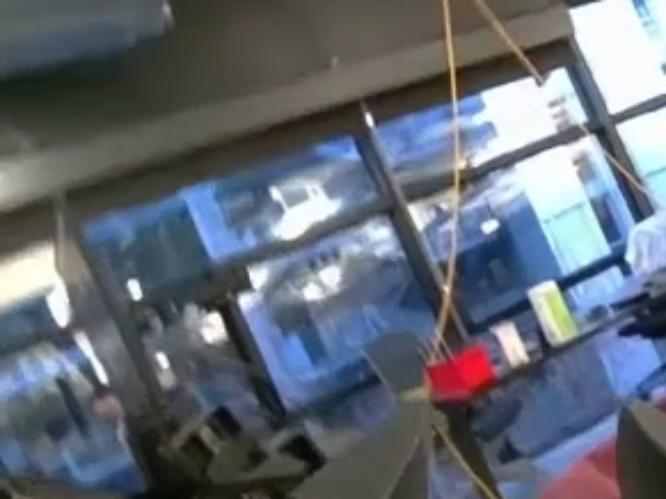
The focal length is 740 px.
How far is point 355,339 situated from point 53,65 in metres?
1.811

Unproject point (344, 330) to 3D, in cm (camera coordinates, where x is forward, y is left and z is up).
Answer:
(372.9, -7.2, -40.8)

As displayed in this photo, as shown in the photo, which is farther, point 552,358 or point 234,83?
point 234,83

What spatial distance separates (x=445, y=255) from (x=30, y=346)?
196.7cm

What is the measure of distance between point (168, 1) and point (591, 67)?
2.336 meters

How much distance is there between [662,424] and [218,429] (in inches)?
21.57

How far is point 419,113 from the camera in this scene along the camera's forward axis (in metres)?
4.016

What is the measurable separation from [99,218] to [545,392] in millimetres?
2298

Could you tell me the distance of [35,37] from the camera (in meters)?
3.277

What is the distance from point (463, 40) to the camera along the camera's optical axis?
4062mm

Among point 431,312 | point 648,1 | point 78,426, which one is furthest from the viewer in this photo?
point 648,1

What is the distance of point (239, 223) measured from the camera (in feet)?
12.251

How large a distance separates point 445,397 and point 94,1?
2121 mm

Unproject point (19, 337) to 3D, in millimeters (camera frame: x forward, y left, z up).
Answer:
(3406, 1305, -385)

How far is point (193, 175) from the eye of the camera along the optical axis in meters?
3.718

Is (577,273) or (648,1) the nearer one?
(577,273)

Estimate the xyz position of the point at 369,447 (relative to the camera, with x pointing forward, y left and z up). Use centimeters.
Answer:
(8.8, -0.5, -2.4)

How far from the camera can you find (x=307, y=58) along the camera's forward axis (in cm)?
380.7

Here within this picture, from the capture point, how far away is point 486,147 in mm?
4058

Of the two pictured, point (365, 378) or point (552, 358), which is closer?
point (552, 358)

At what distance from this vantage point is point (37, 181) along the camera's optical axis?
11.259ft

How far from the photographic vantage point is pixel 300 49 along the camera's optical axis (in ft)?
12.491

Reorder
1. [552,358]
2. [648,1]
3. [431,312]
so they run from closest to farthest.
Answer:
[552,358]
[431,312]
[648,1]
